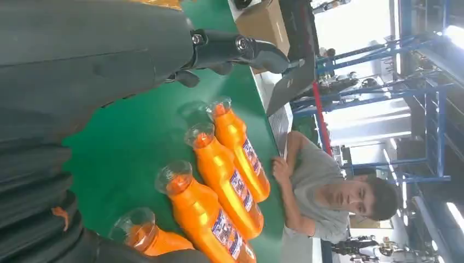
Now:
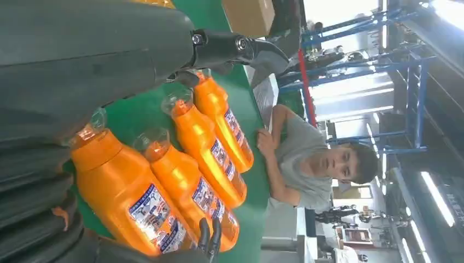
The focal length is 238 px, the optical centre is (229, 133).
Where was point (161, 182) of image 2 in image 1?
[182, 215]
